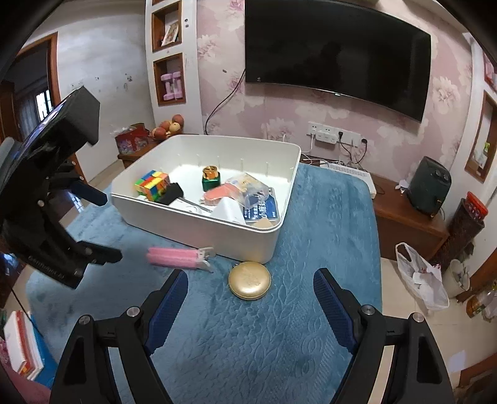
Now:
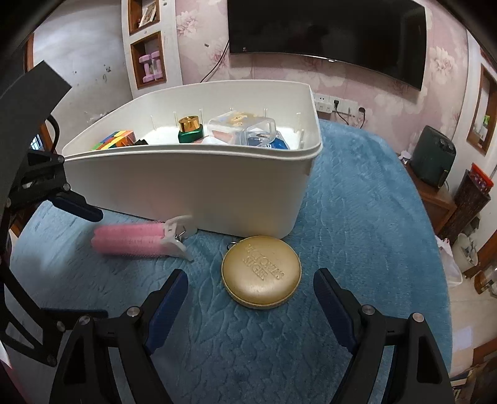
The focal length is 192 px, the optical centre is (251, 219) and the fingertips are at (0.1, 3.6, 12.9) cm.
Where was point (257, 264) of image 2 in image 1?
[247, 276]
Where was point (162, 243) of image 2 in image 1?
[196, 262]
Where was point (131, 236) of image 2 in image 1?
[176, 256]
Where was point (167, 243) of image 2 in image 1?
[200, 262]
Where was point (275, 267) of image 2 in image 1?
[256, 279]
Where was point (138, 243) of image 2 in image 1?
[181, 260]
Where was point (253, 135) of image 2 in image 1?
[254, 193]
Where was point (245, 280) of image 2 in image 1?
[240, 284]
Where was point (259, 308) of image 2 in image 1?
[246, 299]
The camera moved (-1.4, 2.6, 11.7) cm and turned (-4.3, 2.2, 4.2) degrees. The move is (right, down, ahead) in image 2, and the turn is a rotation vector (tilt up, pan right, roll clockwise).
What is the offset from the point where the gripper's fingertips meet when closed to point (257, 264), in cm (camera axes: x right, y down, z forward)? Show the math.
Match in image 1: (247, 276)
Lens distortion: small
Without the rotation = (247, 276) rotated by (4.3, -2.2, -4.2) degrees = (243, 261)
Disparity in x = 243 - 257 = -14 px
Pixels from centre = 243 - 251 = -8 px
Depth = (focal length * move right - pixels from centre * move ahead) / disparity = (192 * (-1.4) - (-8) * 11.7) / (-14) = (-268.8 - (-93.6)) / (-14) = -175.2 / (-14) = 12.5 cm
Right of the camera = (x - centre x) * depth / focal length = (257 - 251) * 12.5 / 192 = 0.4 cm
Down from the camera = (y - centre y) * depth / focal length = (264 - 219) * 12.5 / 192 = 2.9 cm
From the fingertips = (right, down, depth) - fingertips = (0.4, 2.9, 12.5) - (0.1, 3.6, 12.9) = (0.3, -0.7, -0.4) cm
Would closing now pinch that exact spot? yes
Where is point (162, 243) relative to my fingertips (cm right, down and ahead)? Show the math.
Match in image 1: (196, 262)
Lens distortion: too large to triangulate
Depth by eye ~ 12.9 cm
Right of the camera ~ -6.5 cm
Down from the camera ~ 1.8 cm
From the fingertips = (right, down, depth) - fingertips = (-6.5, 1.8, 12.9) - (0.1, 3.6, 12.9) = (-6.6, -1.8, 0.0) cm
Would closing now pinch that exact spot? no
